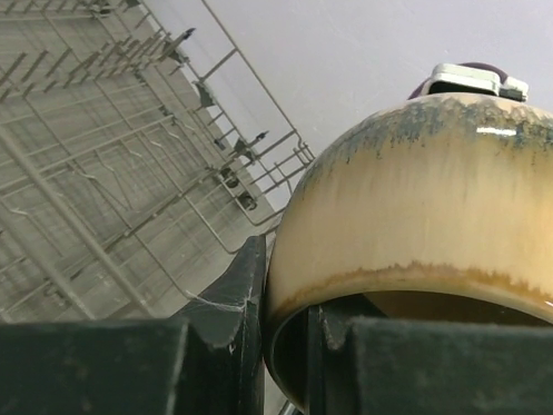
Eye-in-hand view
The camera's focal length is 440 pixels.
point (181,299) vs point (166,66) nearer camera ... Point (181,299)
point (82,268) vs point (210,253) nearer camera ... Point (82,268)
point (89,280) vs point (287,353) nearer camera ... Point (287,353)
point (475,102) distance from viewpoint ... 0.099m
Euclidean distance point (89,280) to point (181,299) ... 0.120m
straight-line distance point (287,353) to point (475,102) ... 0.078m
